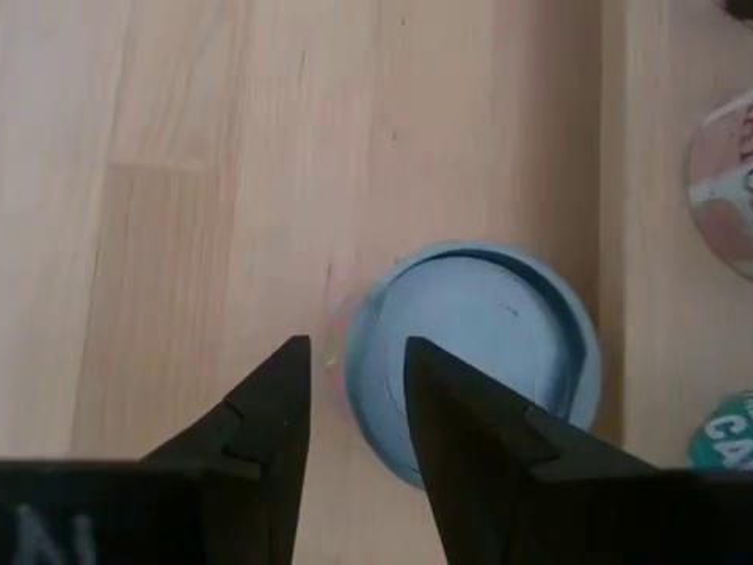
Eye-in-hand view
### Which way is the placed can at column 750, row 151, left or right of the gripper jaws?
Right.

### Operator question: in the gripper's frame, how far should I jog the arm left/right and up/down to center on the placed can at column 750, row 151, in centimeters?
Right by 10.3cm, then up by 4.2cm.

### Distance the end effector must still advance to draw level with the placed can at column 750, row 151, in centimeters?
3.6cm.

